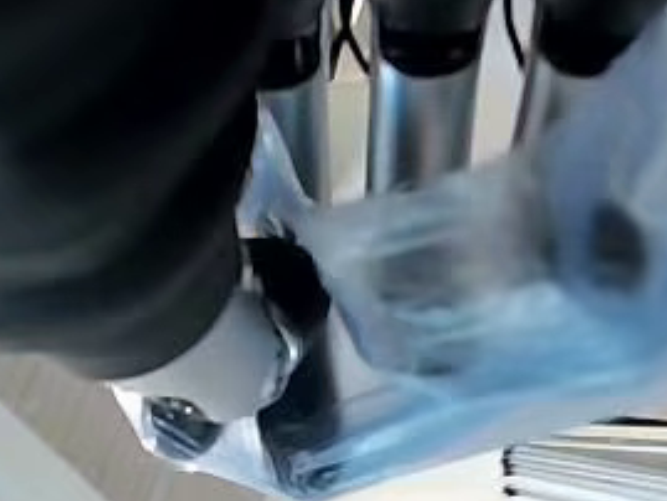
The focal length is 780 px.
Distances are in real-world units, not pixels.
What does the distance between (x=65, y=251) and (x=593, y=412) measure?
76 mm

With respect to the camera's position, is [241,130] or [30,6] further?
[241,130]

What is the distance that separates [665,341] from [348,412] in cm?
4.3

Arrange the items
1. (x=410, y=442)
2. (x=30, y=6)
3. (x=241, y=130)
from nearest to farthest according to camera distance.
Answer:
(x=30, y=6)
(x=241, y=130)
(x=410, y=442)

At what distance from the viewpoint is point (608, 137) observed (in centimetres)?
9.8

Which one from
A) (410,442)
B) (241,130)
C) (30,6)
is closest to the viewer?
(30,6)

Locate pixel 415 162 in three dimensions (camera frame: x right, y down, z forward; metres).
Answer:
(0.012, -0.012, 0.120)

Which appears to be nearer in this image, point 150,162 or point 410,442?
point 150,162

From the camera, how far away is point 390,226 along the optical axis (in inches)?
4.35

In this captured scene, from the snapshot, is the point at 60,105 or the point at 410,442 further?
the point at 410,442

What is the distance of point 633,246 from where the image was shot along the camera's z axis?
3.89 inches

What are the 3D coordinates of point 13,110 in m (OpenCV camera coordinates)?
(-0.021, -0.009, 0.051)

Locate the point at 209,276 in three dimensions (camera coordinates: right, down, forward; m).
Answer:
(-0.012, 0.002, 0.074)

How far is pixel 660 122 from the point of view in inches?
3.76

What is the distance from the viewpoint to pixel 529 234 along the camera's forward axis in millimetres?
104

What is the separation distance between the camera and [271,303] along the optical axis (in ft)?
0.333

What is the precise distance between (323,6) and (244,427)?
0.062 meters

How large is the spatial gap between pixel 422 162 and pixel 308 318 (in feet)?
0.096

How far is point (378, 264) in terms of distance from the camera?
10.9 centimetres

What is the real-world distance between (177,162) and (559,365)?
63 millimetres

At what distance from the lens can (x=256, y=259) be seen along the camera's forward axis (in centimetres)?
10.5

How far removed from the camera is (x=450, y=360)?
0.108m
